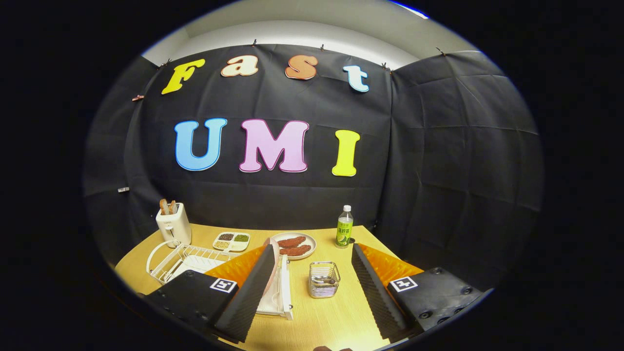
Which of the two, point 415,250 or point 382,97, is further from the camera?

That would be point 382,97.

Camera-to-point 378,282 range in millimetres?

Approximately 75 mm.

Could you estimate how far point 380,185 is from the camera in millimetres?

Somewhere near 996 mm.

Is point 300,66 nearer the camera than point 197,122, or is it the reverse?

Should be point 197,122.

At what distance from the camera does point 193,205 appear in millimetres?

Point 193,205 sits about 667 mm away.

